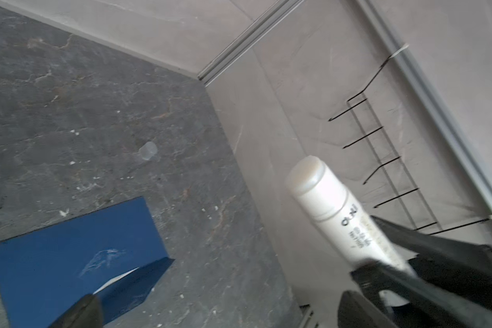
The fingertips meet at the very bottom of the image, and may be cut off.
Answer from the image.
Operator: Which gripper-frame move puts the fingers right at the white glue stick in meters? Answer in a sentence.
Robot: The fingertips need to go 0.053 meters to the right, 0.013 meters up and 0.041 meters forward.
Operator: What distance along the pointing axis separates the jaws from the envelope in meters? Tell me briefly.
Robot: About 0.189 meters.
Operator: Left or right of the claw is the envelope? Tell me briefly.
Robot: My answer: left.
